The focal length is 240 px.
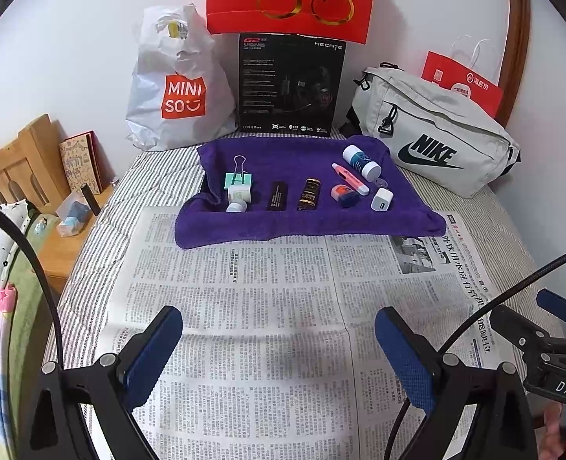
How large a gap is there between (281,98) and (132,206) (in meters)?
0.361

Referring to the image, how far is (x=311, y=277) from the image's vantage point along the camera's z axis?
0.277 metres

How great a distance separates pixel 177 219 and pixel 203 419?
237 millimetres

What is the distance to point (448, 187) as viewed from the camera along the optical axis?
16.95 inches

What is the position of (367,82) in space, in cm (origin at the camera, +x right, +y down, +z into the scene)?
(19.2, -33.7, 45.0)

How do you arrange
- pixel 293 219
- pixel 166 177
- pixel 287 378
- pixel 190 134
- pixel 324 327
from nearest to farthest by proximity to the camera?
pixel 287 378 → pixel 324 327 → pixel 293 219 → pixel 166 177 → pixel 190 134

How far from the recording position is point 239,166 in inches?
16.26

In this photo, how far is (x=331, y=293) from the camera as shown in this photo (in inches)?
10.37

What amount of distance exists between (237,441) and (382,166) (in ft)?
1.575

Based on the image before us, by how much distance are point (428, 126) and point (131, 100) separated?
1.972 feet

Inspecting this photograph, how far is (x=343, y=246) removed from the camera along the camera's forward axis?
31.3 centimetres

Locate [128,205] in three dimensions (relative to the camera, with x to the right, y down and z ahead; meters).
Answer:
(-0.260, -0.044, 0.346)

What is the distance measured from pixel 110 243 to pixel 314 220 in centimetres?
29.4

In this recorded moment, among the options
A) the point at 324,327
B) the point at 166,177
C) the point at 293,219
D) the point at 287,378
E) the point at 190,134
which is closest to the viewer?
the point at 287,378

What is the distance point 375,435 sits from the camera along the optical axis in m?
0.152

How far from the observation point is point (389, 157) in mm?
421

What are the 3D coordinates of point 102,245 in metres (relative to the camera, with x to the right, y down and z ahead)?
(-0.268, 0.020, 0.286)

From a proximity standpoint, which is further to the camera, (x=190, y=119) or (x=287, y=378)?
(x=190, y=119)

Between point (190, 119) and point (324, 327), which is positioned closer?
point (324, 327)

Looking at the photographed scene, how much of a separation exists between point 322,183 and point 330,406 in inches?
12.78

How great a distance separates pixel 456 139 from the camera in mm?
370

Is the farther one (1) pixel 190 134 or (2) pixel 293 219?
(1) pixel 190 134

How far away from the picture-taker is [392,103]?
400 mm
